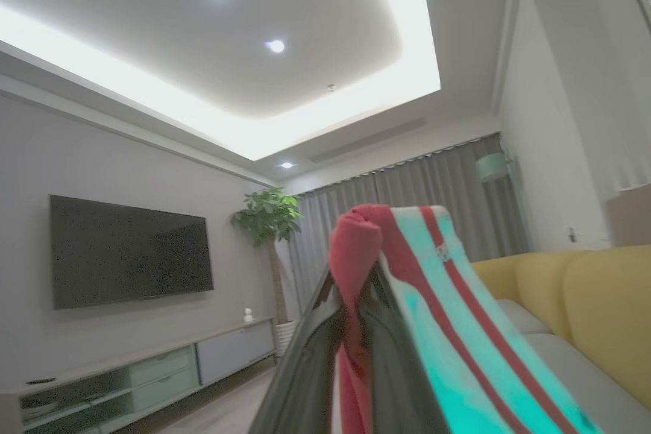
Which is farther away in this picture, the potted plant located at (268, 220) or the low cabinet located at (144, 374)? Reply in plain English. I think the potted plant.
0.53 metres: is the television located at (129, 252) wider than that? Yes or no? yes
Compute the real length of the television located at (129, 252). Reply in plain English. That's around 1.16 metres.
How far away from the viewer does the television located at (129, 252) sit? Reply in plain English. It's 2.16 metres away.
